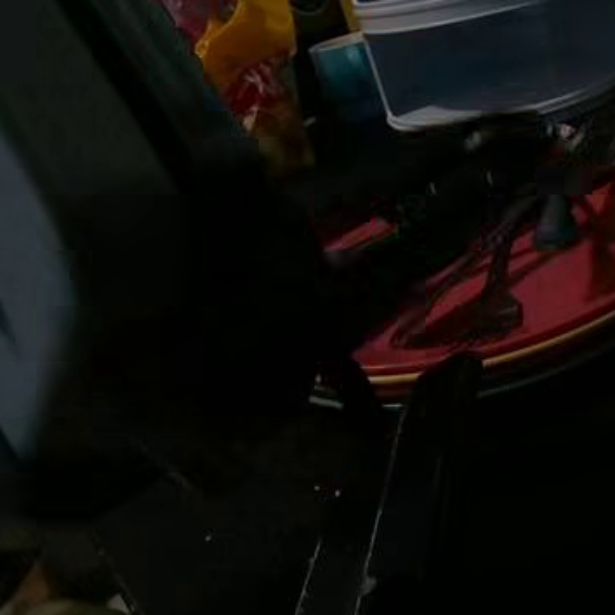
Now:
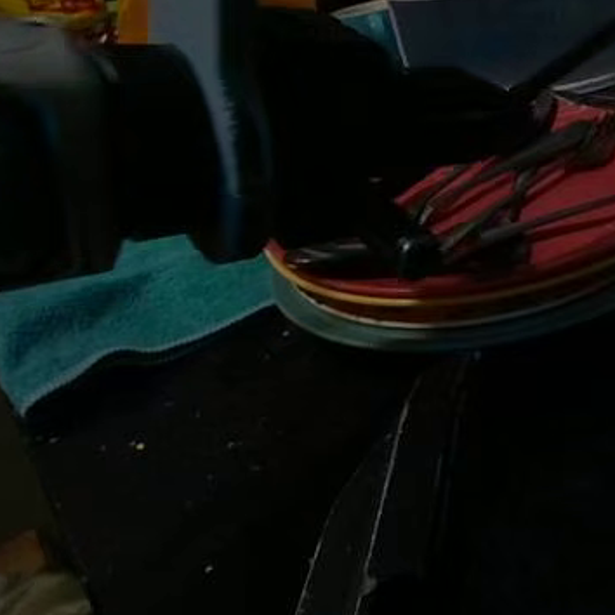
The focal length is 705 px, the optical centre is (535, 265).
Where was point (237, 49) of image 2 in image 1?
moved
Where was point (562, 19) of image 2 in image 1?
[525, 44]
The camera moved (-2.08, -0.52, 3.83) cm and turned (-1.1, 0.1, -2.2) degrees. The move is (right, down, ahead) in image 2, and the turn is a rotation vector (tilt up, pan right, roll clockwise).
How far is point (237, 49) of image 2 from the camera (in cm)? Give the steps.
Match in image 1: it moved, so can't triangulate
Estimated depth ≈ 16.6 cm
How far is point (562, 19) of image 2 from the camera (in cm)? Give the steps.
Match in image 1: (525, 44)
Lens distortion: small
Corrected for the turn = (525, 44) rotated by (1.1, -0.1, 2.2) degrees = (533, 29)
Shift in x = 533 − 562 = -29 px
Pixels from centre = 533 − 535 = -2 px
Depth = (focal length × move right − pixels from centre × move ahead) / shift = (705 × (-2.08) − (-2) × 3.83) / (-29) = (-1466.4 − (-7.66)) / (-29) = -1458.74 / (-29) = 50.3 cm
